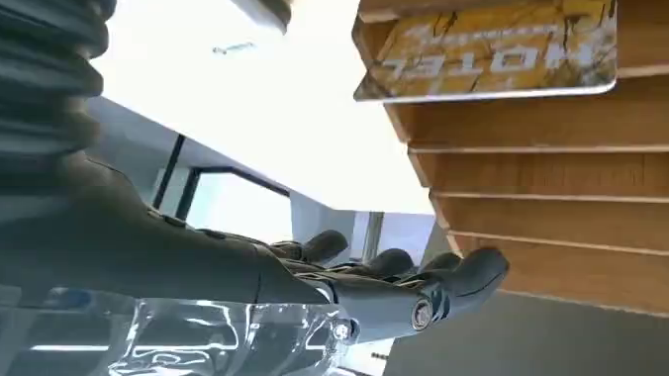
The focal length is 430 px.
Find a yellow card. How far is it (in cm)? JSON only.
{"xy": [489, 47], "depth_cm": 9.5}
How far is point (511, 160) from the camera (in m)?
0.166
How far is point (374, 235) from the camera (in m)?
2.085
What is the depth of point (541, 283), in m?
0.192
